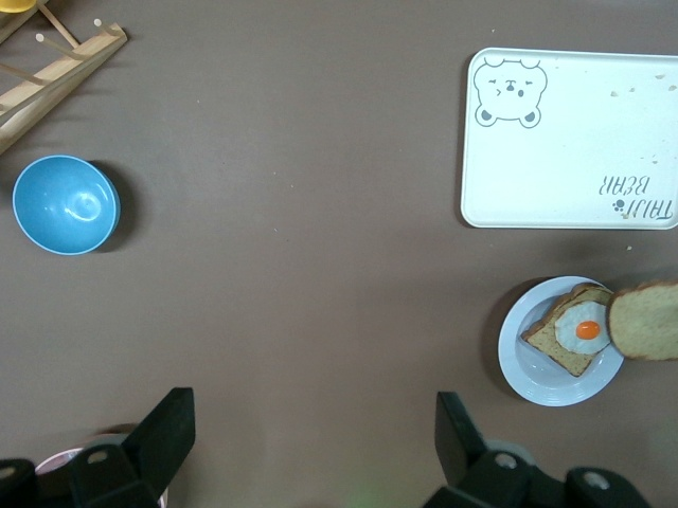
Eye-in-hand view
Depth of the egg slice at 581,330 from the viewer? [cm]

It's 61.4 cm away.

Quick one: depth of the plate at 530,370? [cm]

About 67.6 cm from the camera.

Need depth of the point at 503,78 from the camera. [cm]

Its depth is about 61.9 cm.

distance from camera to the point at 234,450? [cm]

Roughly 67.8 cm.

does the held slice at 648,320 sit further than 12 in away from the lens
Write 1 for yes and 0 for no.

1

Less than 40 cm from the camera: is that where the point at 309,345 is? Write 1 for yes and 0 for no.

0

